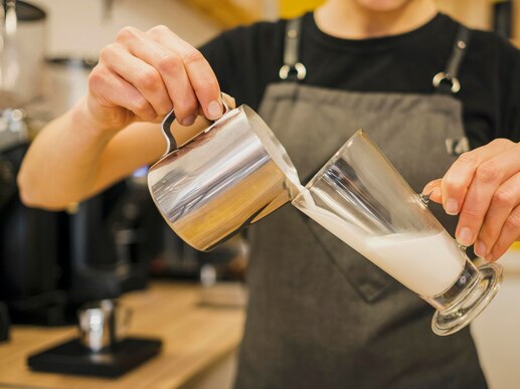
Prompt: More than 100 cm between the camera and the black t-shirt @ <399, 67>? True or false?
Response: False.

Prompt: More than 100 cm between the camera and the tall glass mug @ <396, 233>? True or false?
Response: False.

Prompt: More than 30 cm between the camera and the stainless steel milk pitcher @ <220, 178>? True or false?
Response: True.

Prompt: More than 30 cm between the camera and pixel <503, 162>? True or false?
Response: True.

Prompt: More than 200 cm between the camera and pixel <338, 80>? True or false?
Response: False.

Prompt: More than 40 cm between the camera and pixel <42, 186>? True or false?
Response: True.

